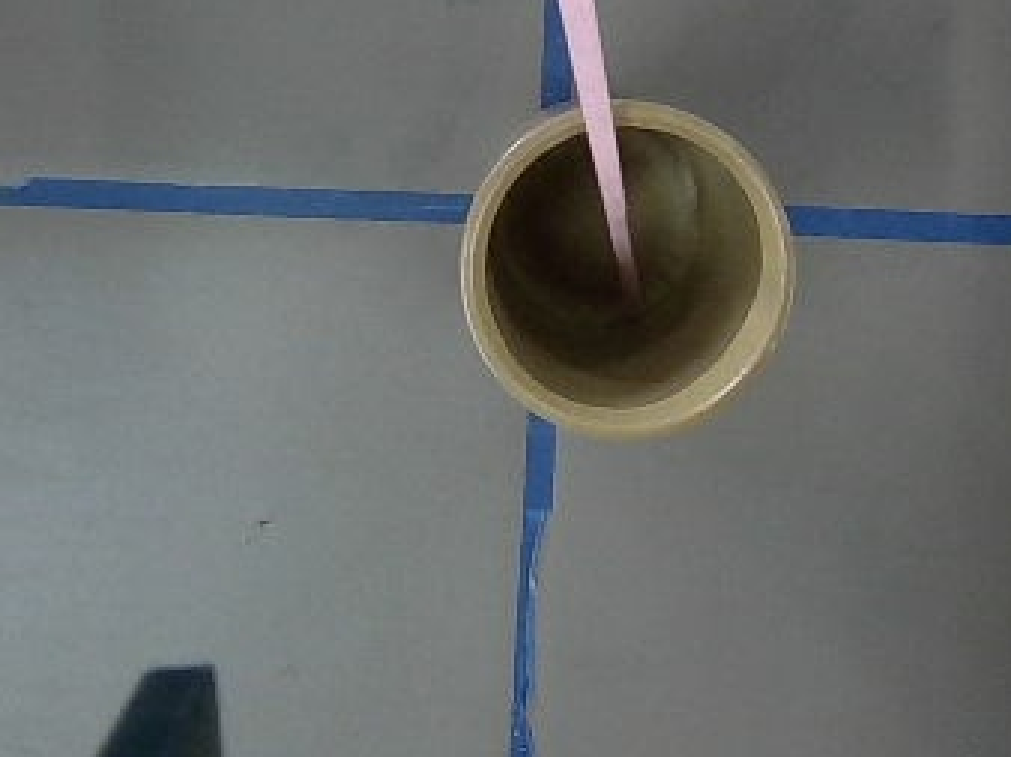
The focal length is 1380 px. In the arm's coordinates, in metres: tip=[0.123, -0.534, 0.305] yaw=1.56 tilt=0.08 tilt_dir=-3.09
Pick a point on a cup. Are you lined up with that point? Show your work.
Cup: pixel (617, 366)
Going straight down, the gripper lands at: (589, 416)
Gap right in the picture ≈ 0.010 m
Gap up in the picture ≈ 0.004 m
Picture right, in the arm's axes = (cos(yaw), sin(yaw)) = (cos(1.56), sin(1.56)) = (0.011, 1.000)
Picture up, in the arm's axes = (-sin(yaw), cos(yaw)) = (-1.000, 0.011)
Move = gap right * picture right + gap up * picture up = 0.010 * (0.011, 1.000) + 0.004 * (-1.000, 0.011) = (-0.004, 0.010) m
Target = tip + move = (0.123, -0.534) + (-0.004, 0.010) = (0.119, -0.524) m
Length of the move = sqrt((-0.004)^2 + 0.010^2) = 0.011 m
Lined up (within 0.02 m)? 0.011 < 0.02, so yes
